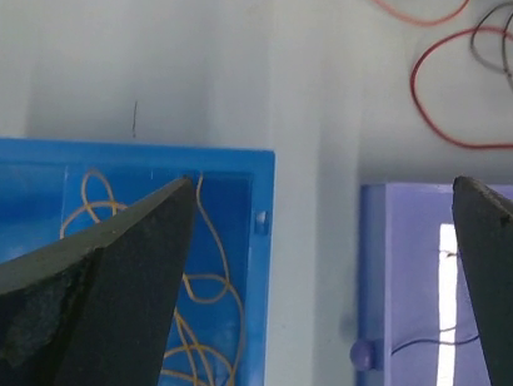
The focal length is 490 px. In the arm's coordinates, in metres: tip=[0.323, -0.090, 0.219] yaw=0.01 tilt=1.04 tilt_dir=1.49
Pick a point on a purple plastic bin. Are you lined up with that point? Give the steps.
Purple plastic bin: pixel (404, 266)
Where the gripper would land if lowered vertically: (284, 200)
Error right in the picture: about 0.088 m
Error up in the picture: about -0.050 m
Picture right, in the arm's axes = (cos(yaw), sin(yaw)) = (cos(0.01), sin(0.01)) = (1.000, 0.010)
Picture up, in the arm's axes = (-sin(yaw), cos(yaw)) = (-0.010, 1.000)
Move = error right * picture right + error up * picture up = 0.088 * (1.000, 0.010) + (-0.050) * (-0.010, 1.000) = (0.088, -0.049) m
Goal = tip + move = (0.323, -0.090) + (0.088, -0.049) = (0.411, -0.139) m
Length of the move = sqrt(0.088^2 + (-0.049)^2) = 0.101 m
Lined up (within 0.02 m)? 0.101 >= 0.02, so no
